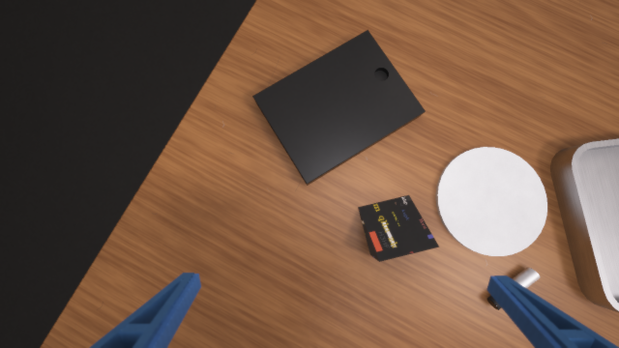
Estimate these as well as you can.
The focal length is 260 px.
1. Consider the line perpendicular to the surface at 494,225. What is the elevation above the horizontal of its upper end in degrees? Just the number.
90
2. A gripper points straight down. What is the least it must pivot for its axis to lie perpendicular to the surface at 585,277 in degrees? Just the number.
90
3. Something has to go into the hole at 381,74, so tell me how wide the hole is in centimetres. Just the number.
1.3
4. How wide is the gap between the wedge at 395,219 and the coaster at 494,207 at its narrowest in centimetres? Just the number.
2.0
